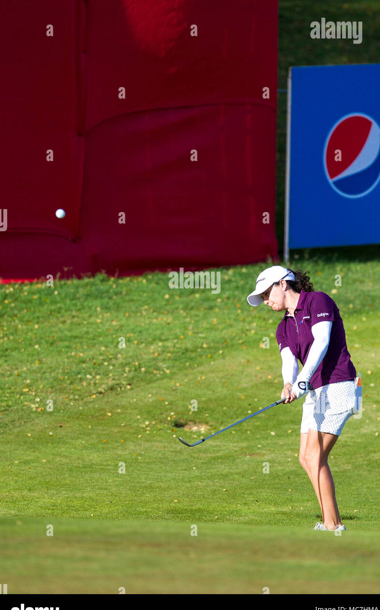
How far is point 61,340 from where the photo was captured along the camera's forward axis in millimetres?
27880

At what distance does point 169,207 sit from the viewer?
108 ft

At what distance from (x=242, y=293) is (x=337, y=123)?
16.6ft

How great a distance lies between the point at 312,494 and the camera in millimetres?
16889

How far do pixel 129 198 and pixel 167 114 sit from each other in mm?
1727

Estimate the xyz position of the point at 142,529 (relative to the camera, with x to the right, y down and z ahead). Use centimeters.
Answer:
(-24, 115, 939)

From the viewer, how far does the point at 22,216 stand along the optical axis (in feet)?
102

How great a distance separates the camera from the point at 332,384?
13303 millimetres

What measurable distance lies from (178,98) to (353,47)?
72.5ft

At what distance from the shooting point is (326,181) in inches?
1396

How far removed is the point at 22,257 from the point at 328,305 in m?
18.9

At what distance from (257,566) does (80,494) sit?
385 inches

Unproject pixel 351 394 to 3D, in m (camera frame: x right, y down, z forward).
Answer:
(1.18, 0.66, 13.34)

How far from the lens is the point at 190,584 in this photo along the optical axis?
688 cm

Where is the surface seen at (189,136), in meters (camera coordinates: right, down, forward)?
(-0.02, -3.03, 32.93)

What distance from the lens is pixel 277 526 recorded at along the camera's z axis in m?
13.9

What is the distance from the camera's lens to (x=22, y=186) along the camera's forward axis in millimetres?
30943

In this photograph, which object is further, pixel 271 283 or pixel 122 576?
pixel 271 283

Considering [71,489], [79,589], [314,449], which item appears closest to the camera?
[79,589]

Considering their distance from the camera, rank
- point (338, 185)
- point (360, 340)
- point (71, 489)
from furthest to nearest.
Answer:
point (338, 185) → point (360, 340) → point (71, 489)

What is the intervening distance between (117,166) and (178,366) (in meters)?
6.58

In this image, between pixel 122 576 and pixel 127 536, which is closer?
pixel 122 576

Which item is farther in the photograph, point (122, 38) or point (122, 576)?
point (122, 38)
